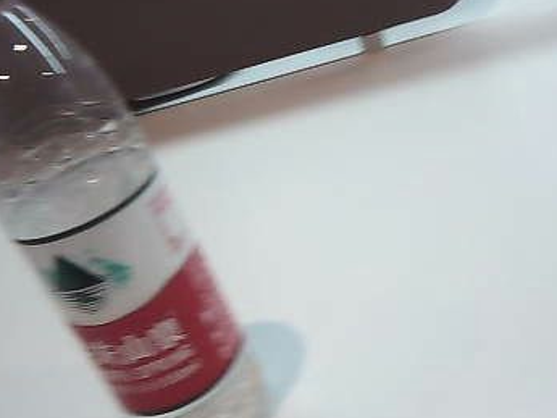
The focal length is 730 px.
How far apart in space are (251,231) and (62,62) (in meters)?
0.252

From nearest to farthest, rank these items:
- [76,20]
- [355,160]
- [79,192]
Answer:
[79,192] < [355,160] < [76,20]

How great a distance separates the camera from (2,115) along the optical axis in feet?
0.803

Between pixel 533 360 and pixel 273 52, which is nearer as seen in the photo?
pixel 533 360

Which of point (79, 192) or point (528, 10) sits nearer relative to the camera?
point (79, 192)

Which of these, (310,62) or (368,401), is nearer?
(368,401)

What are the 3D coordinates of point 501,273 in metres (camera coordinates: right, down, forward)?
(0.110, 0.032, 0.364)

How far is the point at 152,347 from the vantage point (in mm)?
288

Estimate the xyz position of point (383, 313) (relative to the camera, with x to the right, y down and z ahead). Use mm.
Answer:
(53, 53, 369)

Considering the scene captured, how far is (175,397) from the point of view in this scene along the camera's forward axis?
301 mm

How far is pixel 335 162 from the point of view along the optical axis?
53.4 cm

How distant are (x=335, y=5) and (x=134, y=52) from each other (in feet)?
0.678

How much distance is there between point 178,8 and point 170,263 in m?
0.469

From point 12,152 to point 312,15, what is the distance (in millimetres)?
481

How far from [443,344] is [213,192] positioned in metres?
0.264

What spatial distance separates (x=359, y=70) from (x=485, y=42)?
0.114 m

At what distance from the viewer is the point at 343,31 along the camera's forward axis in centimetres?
68.9

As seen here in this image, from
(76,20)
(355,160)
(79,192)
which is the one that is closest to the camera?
(79,192)

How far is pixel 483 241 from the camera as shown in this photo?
1.286ft

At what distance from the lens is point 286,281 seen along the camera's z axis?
0.423m

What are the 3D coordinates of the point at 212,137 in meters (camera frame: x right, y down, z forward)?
(-0.060, -0.064, 0.660)

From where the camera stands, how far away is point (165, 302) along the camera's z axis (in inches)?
11.20

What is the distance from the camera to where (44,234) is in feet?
0.856
